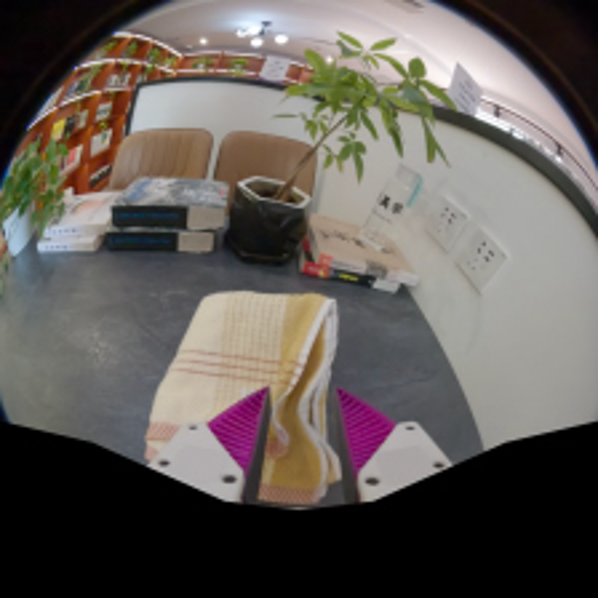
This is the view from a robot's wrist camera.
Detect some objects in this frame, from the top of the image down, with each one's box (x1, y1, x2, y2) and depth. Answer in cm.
brown chair: [107, 128, 214, 190], 63.2 cm
brown chair: [214, 131, 318, 211], 75.2 cm
book: [112, 176, 230, 230], 30.0 cm
black plant pot: [227, 176, 310, 264], 34.9 cm
white power outlet: [427, 198, 470, 251], 38.1 cm
book: [307, 214, 419, 286], 42.2 cm
white power outlet: [457, 227, 507, 291], 30.8 cm
book: [107, 227, 222, 254], 30.8 cm
book: [299, 238, 400, 294], 40.7 cm

